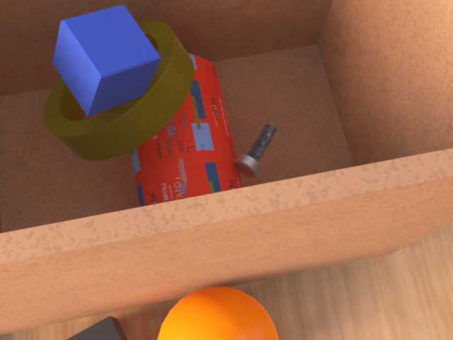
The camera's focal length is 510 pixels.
Input: How far back from the lens is the cube at pixel column 105, row 59 (cm)? Tell me briefly.
Output: Approximately 24.5 centimeters.
Input: How far away from the viewer does the bolt at pixel column 255, row 153 sit (cm)? Answer in a sentence.
Output: I'd estimate 34.9 centimeters.
Input: depth of the point at column 250, row 54
Answer in cm. Answer in a sentence.
Output: I'd estimate 44.4 centimeters.
